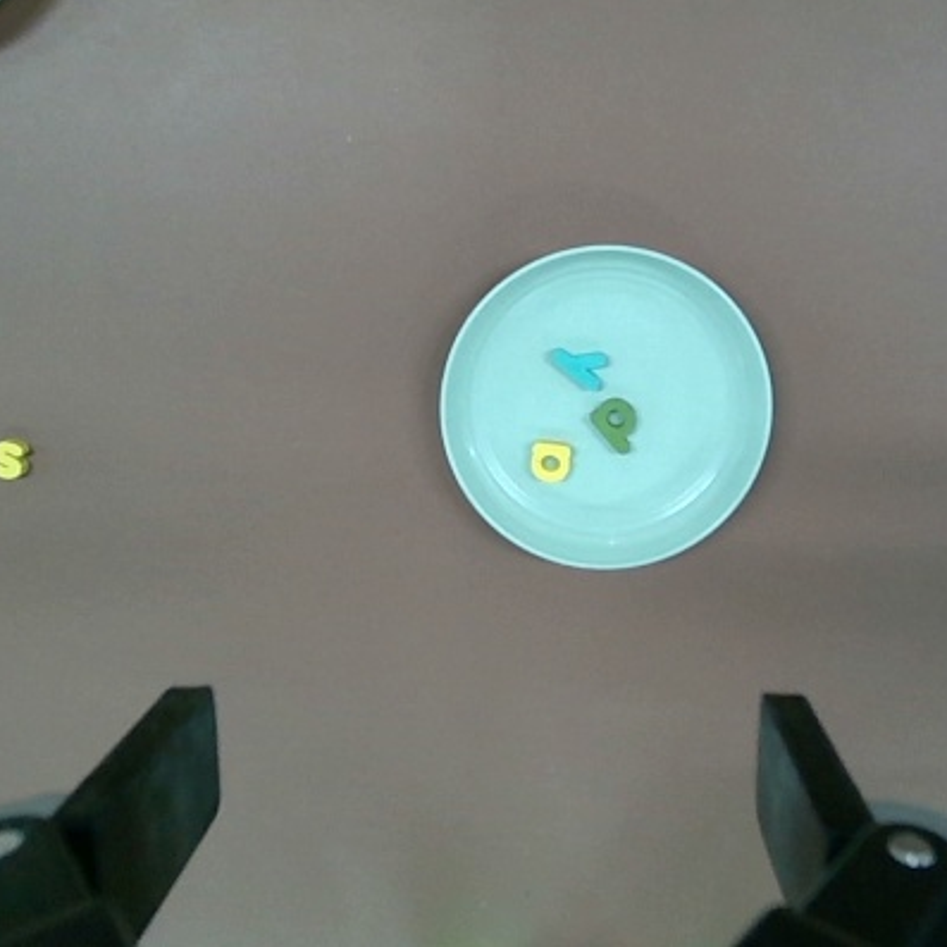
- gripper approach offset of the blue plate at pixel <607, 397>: 16 inches
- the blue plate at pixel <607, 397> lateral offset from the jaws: 2 inches to the right
